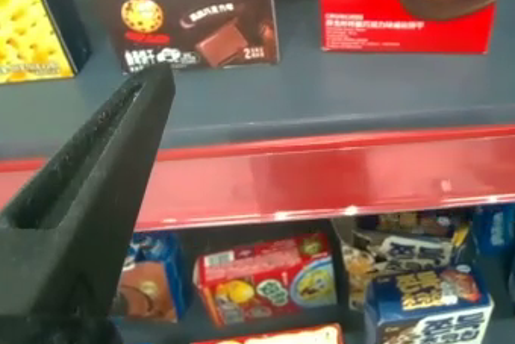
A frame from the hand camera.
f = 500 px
Question: Please estimate the real-world length of the cookie box at (264,279), taking its longest visible dimension.
A) 90 mm B) 51 mm C) 158 mm D) 278 mm
Answer: C)

Question: If I'm looking through this camera, how far away is the cookie box at (264,279)?
A) 1267 mm B) 581 mm
Answer: B)

